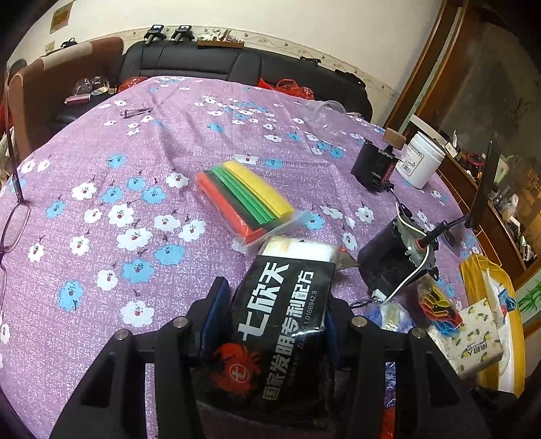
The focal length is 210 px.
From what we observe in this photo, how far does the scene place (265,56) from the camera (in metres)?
1.002

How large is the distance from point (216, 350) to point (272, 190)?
13.0 centimetres

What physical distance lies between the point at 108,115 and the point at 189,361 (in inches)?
13.92

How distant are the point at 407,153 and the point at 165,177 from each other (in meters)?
0.445

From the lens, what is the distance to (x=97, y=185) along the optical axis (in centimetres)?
14.1

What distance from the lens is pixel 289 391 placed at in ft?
0.237

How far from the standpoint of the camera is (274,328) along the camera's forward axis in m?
0.089

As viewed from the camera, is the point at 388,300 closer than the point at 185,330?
No

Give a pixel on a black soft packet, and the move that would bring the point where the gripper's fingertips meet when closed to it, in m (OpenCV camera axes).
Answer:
[280,324], offset (0.005, 0.011, -0.040)

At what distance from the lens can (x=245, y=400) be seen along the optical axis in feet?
0.231

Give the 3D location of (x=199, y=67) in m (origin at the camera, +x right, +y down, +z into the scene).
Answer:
(-0.432, -0.984, 0.941)

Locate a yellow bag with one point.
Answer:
(475, 278)

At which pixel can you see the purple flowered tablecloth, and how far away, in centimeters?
[135, 188], 15.3 centimeters

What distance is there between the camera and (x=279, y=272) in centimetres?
11.5

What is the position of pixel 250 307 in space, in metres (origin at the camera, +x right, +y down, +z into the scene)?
(-0.010, 0.040, 0.099)

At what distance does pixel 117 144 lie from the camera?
181mm

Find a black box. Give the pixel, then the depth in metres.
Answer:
(375,165), 0.247 metres

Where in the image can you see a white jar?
(419, 158)

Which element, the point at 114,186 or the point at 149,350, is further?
the point at 114,186

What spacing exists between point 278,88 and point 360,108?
29.14 inches

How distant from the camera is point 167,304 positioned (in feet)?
0.359

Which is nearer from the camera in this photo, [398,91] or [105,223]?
[105,223]
